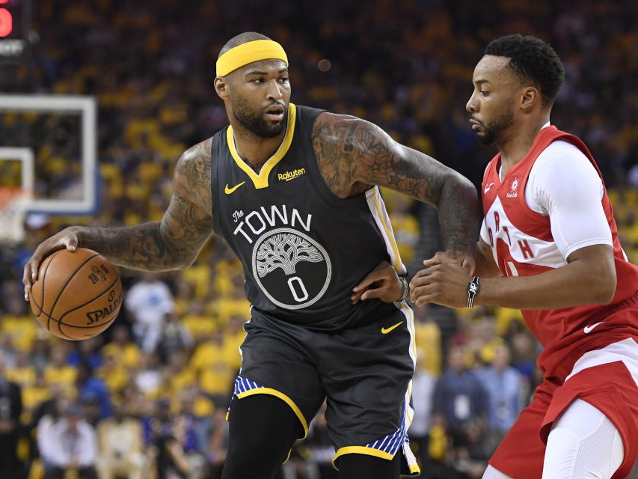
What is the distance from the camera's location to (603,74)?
35.2 meters

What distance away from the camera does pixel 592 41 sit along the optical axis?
3657cm

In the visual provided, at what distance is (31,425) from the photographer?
19808 millimetres

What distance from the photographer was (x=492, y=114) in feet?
25.4

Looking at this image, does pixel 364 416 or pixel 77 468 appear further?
pixel 77 468

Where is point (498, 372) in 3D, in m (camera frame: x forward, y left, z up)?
(20.76, -1.95, -1.44)

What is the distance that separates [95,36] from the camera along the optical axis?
3339cm

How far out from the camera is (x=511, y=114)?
7.74m

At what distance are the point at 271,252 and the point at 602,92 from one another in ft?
88.4

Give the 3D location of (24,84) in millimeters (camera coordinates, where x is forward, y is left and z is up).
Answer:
(26797, 4132, 2166)

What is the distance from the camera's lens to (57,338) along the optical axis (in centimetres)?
2195

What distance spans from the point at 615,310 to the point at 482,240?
1125mm

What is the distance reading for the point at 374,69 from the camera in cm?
3534

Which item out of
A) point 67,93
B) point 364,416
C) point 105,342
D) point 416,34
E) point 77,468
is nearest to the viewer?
point 364,416

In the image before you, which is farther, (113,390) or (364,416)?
(113,390)

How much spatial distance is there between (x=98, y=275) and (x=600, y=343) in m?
2.86

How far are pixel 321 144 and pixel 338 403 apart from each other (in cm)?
115

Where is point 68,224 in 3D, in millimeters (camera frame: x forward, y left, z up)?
(26513, 3477, 213)

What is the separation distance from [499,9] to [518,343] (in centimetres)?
1677

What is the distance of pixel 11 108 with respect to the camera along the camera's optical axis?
19824mm

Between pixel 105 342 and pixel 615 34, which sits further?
pixel 615 34

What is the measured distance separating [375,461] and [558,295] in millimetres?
1617

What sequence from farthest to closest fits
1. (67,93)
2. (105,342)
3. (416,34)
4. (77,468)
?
(416,34) → (67,93) → (105,342) → (77,468)
